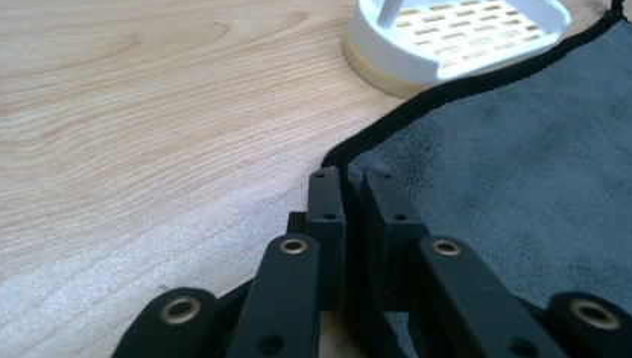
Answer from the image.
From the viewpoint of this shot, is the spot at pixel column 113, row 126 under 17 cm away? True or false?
True.
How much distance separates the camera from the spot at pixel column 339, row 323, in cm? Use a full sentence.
Seen from the camera, the spot at pixel column 339, row 323 lies at a depth of 9 cm.
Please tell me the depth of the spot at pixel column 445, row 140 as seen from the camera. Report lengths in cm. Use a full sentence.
The distance between the lens and the spot at pixel column 445, row 140 is 14 cm.
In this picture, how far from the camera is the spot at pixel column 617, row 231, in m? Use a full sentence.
Seen from the camera, the spot at pixel column 617, row 231 lies at a depth of 0.13 m.
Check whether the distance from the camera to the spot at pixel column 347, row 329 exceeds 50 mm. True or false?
True.
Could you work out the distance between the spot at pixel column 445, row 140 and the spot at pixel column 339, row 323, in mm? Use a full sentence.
In the real scene, the spot at pixel column 445, row 140 and the spot at pixel column 339, row 323 are separated by 89 mm, point to point.
